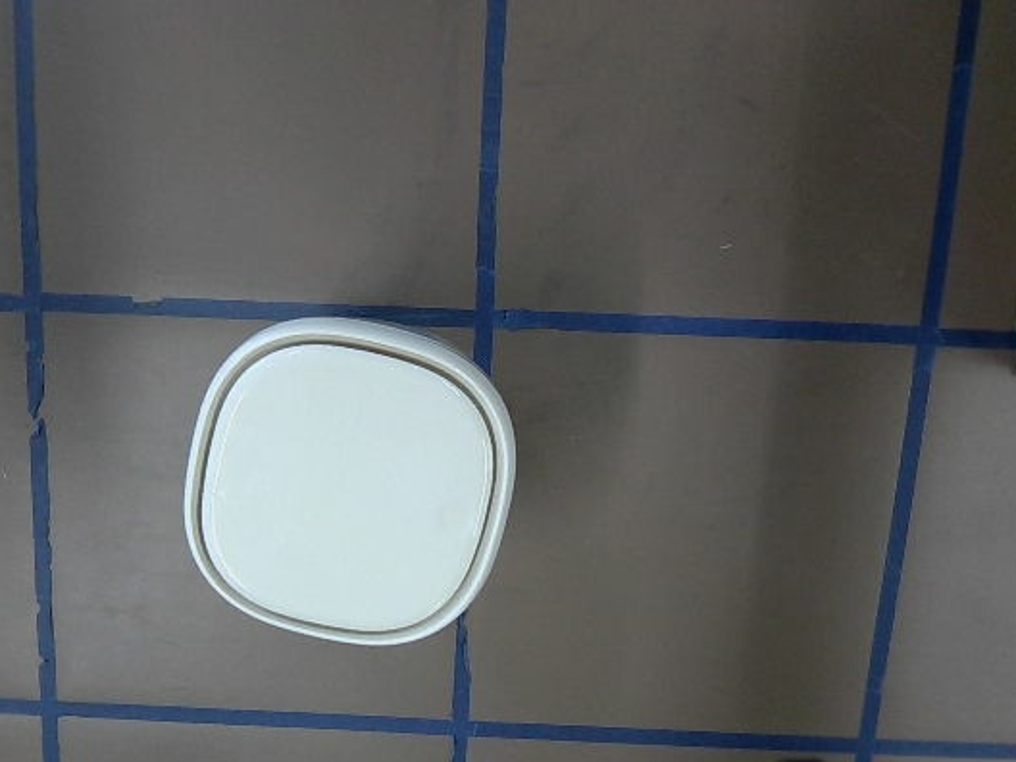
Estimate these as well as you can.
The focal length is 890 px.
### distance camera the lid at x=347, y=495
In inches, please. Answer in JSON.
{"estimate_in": 14.1}

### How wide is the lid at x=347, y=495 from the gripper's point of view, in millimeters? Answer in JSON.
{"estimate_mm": 129}

